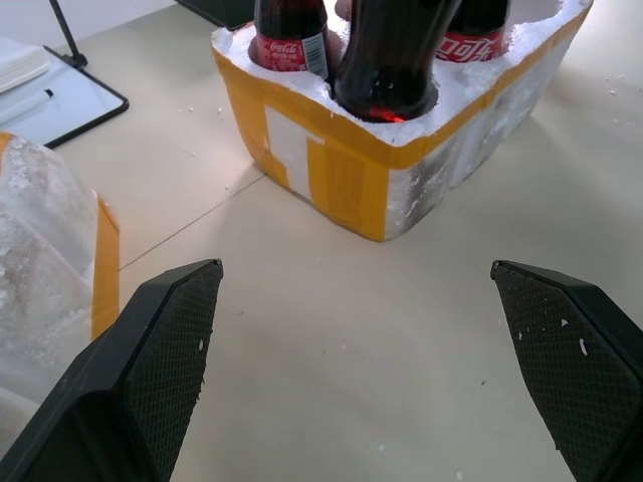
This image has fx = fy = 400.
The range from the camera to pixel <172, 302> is 2.9 inches.
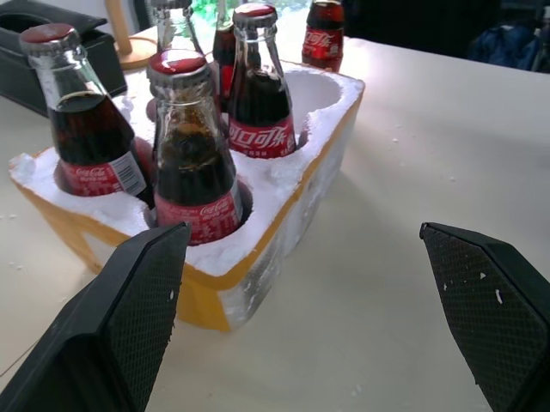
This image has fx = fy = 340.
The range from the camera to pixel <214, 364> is 8.9 inches.
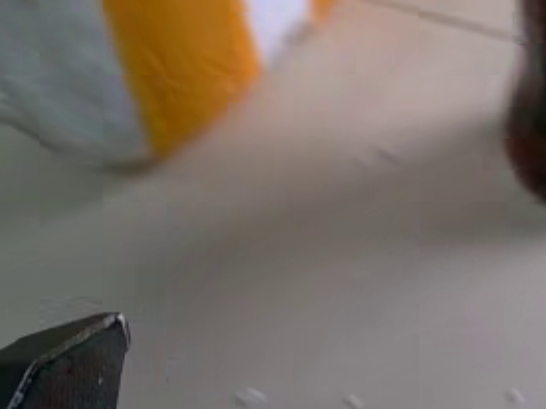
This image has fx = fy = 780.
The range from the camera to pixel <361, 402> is 7.9 inches.
